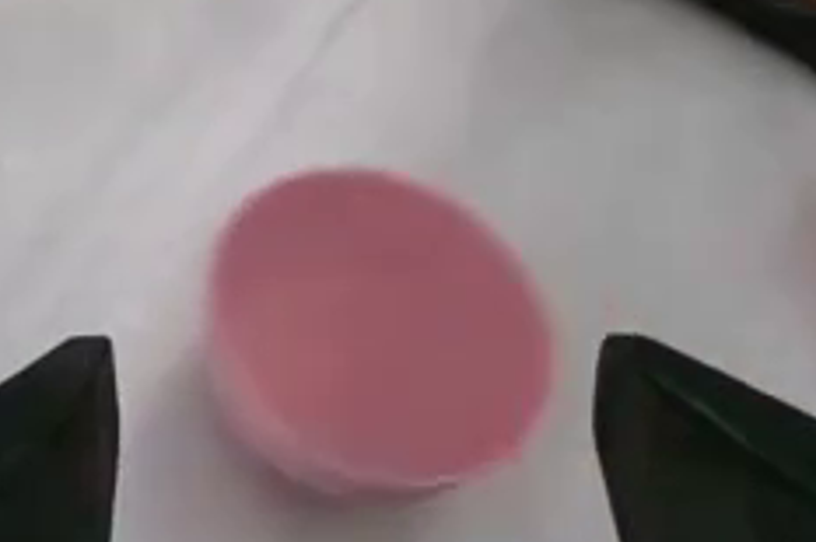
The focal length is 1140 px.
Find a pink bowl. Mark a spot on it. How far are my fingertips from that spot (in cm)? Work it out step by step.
Where the fingertips would meet: pixel (357, 394), depth ≈ 11.0 cm
Pink bowl: pixel (376, 319), depth ≈ 52.6 cm
Forward = object depth - fingertip depth = 52.6 - 11.0 = 41.6 cm
Right of the fingertips ≈ 4.7 cm
Down from the fingertips ≈ 3.8 cm
Distance = √(forward² + right² + down²) = √(41.6² + 4.7² + 3.8²) = 42.0 cm
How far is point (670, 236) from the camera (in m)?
0.657
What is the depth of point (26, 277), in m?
0.514
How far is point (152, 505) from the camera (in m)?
0.467
